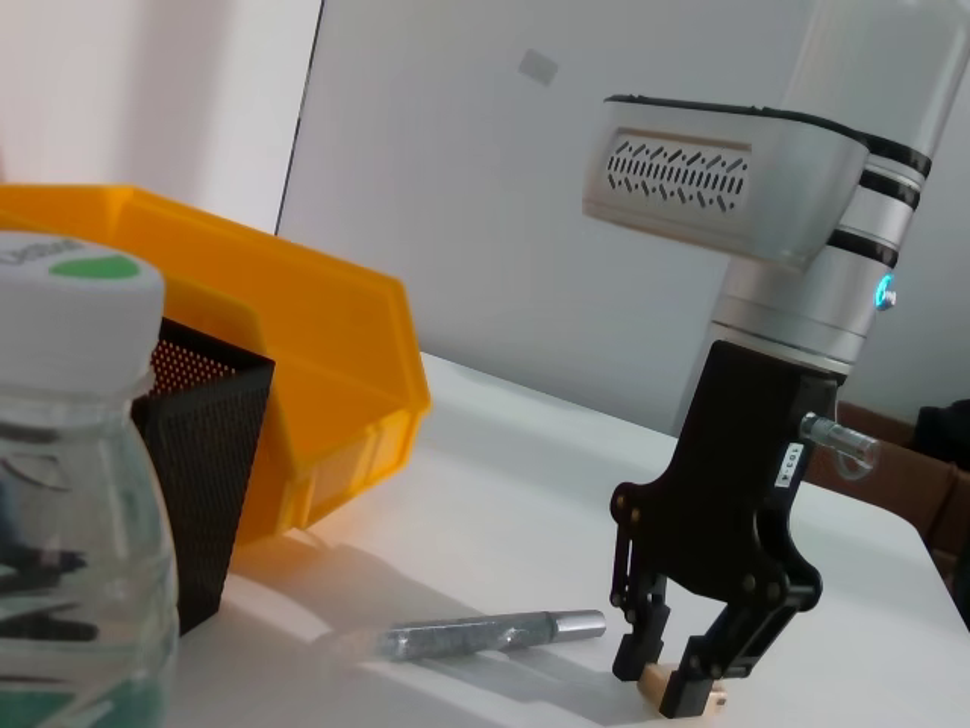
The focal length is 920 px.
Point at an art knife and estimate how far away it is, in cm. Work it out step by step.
Pixel: (493, 631)
Opposite edges: (461, 619), (465, 655)
Span in pixels = sqrt((465 - 461)**2 + (655 - 619)**2) = 36 px
Physical span ~ 1.5 cm
Distance = focal length * physical span / span in pixels = 920 * 1.5 / 36 = 38.3 cm
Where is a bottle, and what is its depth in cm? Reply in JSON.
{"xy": [76, 502], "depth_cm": 15.0}
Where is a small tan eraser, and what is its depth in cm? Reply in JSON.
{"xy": [660, 684], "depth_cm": 38.9}
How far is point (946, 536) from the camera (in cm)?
226.8
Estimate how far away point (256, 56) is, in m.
0.715
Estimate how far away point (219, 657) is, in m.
0.348
